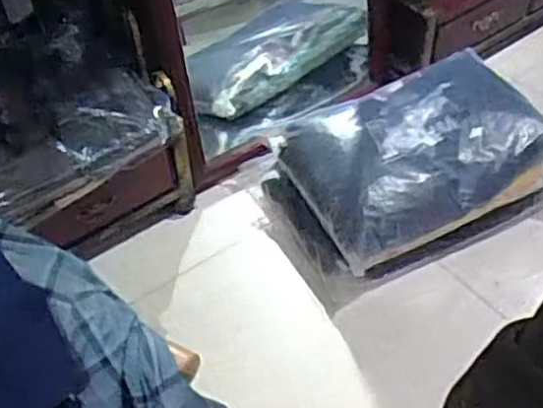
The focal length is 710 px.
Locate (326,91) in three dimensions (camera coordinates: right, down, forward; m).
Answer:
(0.136, -0.283, 1.791)

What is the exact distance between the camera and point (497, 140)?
142.1 centimetres

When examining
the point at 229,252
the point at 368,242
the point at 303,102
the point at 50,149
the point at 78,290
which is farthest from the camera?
the point at 303,102

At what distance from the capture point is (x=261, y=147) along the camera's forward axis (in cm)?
162.1

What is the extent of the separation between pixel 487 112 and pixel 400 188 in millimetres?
248

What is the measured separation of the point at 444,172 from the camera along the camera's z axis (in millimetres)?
1396

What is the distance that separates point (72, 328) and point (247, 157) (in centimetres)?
109.8

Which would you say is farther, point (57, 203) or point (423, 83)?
point (423, 83)

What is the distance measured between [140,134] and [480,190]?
665mm

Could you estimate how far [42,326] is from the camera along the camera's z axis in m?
0.519

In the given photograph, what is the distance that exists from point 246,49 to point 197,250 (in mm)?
521

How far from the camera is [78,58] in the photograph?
129.5 centimetres

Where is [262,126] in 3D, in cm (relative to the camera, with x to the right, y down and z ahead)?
(-2.3, -18.7, 172.0)

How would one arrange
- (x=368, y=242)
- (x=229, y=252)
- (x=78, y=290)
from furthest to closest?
(x=229, y=252) → (x=368, y=242) → (x=78, y=290)

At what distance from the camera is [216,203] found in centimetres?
160.8

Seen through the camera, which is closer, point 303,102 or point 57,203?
point 57,203

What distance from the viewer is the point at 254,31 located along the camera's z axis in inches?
70.98

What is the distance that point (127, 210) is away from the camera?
144.9 cm

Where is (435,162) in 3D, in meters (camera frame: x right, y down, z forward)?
(0.316, -0.082, 1.410)

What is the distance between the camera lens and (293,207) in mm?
1465

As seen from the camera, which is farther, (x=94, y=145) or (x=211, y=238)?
(x=211, y=238)

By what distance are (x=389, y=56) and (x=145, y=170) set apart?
2.047 feet

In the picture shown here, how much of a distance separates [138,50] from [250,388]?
0.672m
